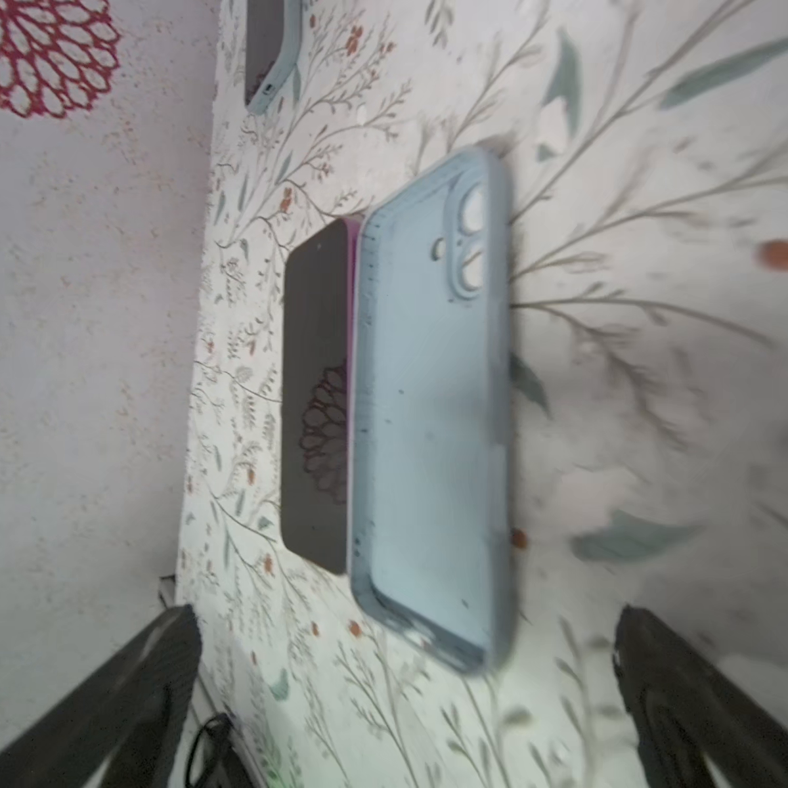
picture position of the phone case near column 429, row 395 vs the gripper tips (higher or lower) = higher
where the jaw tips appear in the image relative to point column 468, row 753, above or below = above
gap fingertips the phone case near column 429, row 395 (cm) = 7.9
